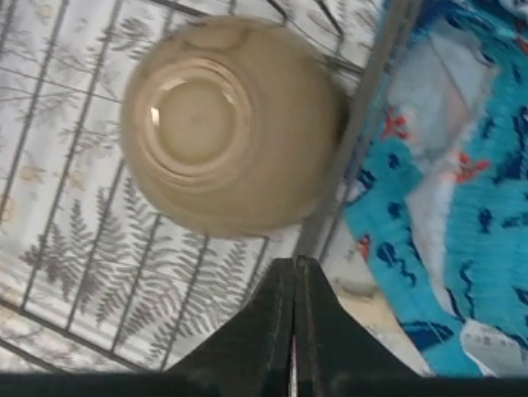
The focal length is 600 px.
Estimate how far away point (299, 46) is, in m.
0.28
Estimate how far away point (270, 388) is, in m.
0.07
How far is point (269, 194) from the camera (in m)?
0.26
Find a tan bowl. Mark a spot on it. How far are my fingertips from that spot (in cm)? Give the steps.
Where the fingertips would meet: at (295, 271), depth ≈ 14.9 cm
Tan bowl: at (231, 107), depth ≈ 24.7 cm
Forward = object depth − fingertip depth = 24.7 − 14.9 = 9.8 cm
Right of the fingertips ≈ -2.7 cm
Down from the fingertips ≈ -5.5 cm
Total distance = √(forward² + right² + down²) = √(9.8² + (-2.7)² + (-5.5)²) = 11.6 cm
